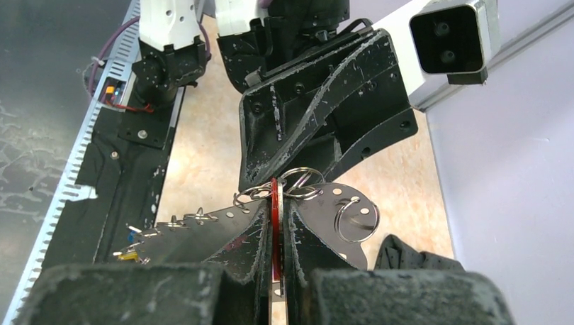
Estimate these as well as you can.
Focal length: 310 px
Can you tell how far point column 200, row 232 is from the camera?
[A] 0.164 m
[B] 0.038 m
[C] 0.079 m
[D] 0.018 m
[A]
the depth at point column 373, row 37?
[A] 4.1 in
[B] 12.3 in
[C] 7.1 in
[C]
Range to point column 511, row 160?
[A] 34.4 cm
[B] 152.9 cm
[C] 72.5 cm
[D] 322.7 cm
[C]
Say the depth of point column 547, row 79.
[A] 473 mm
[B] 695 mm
[B]
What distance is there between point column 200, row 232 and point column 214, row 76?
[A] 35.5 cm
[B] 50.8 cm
[B]
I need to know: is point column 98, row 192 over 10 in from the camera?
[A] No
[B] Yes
[B]
